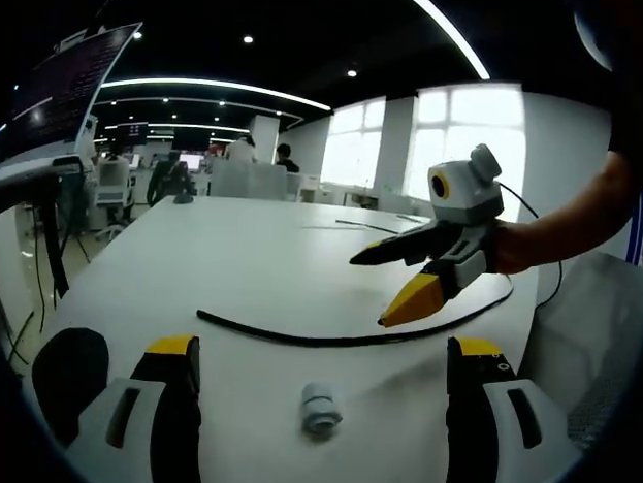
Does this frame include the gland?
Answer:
Yes.
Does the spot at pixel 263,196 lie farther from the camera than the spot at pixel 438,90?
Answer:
No.
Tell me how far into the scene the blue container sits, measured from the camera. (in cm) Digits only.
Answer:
Blue container not visible.
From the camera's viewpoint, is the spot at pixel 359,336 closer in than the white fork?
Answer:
No white fork in this image.
